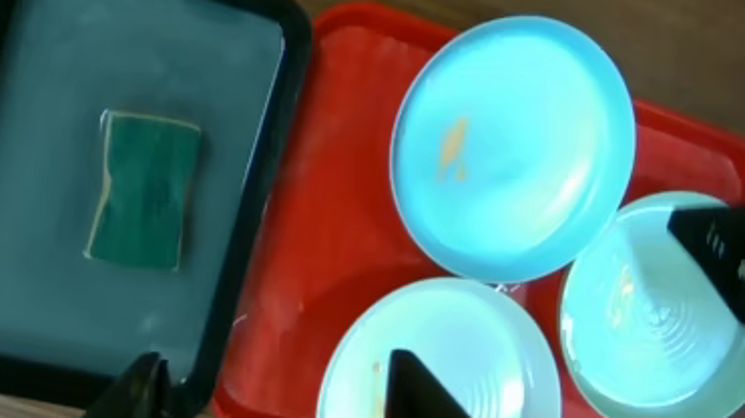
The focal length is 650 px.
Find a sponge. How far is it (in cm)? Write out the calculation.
Location: (151, 143)
Endpoints: (132, 266), (154, 117)
Span in pixels = √((154 - 132)² + (266 - 117)²) = 151 px
Physical span ≈ 9.0 cm
Depth = focal length × physical span / span in pixels = 650 × 9.0 / 151 = 38.7 cm
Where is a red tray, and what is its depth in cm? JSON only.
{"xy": [334, 256], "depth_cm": 44.6}
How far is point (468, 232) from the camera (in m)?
0.462
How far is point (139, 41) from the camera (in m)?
0.410
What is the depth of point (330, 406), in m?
0.434
